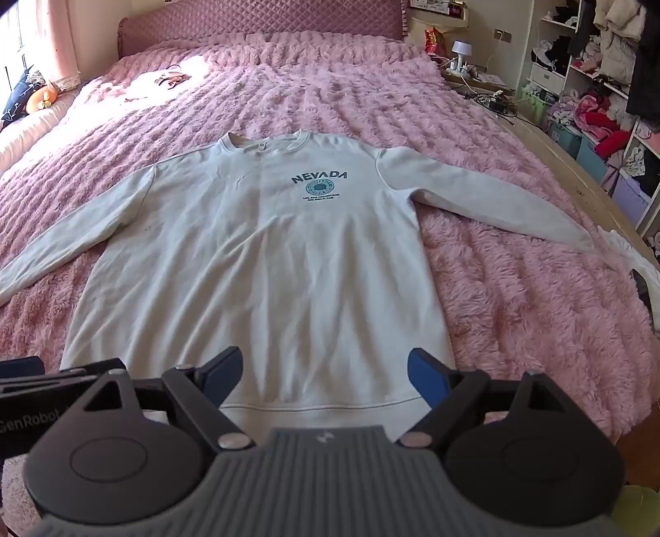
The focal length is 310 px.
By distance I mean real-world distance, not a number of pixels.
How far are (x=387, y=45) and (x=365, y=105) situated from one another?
944 mm

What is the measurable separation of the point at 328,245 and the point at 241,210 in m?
0.16

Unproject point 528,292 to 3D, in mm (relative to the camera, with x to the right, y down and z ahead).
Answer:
(282, 19, 363)

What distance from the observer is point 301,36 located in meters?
1.47

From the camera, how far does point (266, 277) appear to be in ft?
1.28

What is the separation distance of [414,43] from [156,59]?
1.68 metres

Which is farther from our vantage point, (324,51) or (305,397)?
(324,51)

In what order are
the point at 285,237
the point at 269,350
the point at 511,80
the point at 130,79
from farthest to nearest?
the point at 511,80, the point at 130,79, the point at 285,237, the point at 269,350

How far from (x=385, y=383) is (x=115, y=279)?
399mm

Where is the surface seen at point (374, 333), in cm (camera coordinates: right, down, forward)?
(5.6, 6.3, 34.4)

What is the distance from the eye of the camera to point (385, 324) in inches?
13.79

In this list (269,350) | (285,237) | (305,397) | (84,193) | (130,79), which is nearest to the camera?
(305,397)

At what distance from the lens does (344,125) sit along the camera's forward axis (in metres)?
0.69

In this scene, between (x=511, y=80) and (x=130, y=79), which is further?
(x=511, y=80)

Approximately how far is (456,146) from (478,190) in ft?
0.67

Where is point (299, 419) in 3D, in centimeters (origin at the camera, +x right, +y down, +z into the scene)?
(-2.5, 13.6, 27.7)

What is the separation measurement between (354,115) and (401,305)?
0.63m

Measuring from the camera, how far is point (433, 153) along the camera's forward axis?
626mm

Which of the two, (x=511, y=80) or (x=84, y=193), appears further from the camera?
(x=511, y=80)

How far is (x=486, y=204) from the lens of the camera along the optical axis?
0.49 meters

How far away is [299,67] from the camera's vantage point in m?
1.32

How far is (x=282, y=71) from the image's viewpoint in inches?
49.73

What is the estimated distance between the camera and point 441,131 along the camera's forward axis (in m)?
0.71
